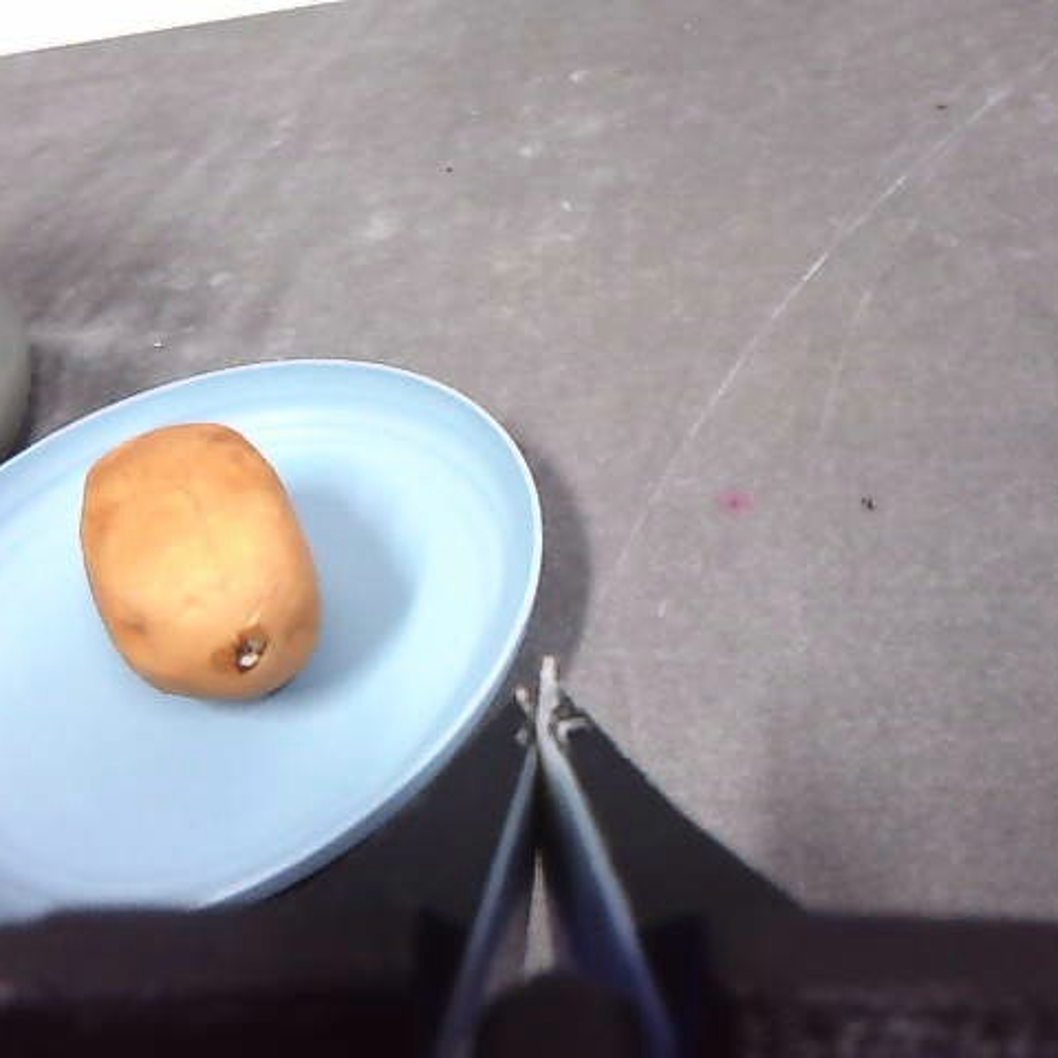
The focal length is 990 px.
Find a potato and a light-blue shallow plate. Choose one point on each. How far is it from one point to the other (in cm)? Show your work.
Potato: at (199, 563), depth ~ 23.2 cm
Light-blue shallow plate: at (7, 776), depth ~ 26.3 cm
Gap across the image ~ 8.3 cm
Depth gap = 26.3 - 23.2 = 3.1 cm
Total distance = sqrt(gap across the image**2 + depth gap**2) = sqrt(8.3**2 + 3.1**2) = 8.9 cm
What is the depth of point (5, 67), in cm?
74.8
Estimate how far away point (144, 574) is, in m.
0.234
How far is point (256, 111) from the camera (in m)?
0.587
